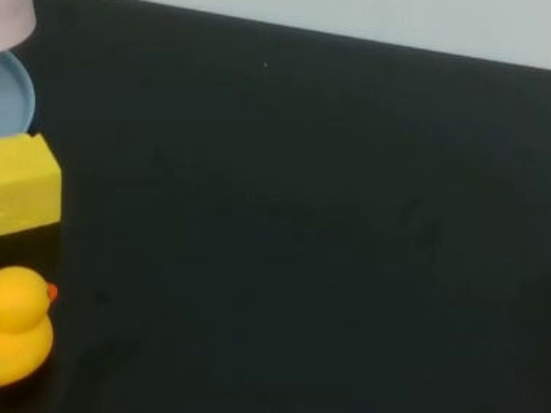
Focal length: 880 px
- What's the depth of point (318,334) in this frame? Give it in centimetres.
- 41.3 cm
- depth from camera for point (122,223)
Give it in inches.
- 17.4 in
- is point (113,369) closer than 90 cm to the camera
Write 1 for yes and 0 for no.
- 1
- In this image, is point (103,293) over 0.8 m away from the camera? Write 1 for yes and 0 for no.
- 0
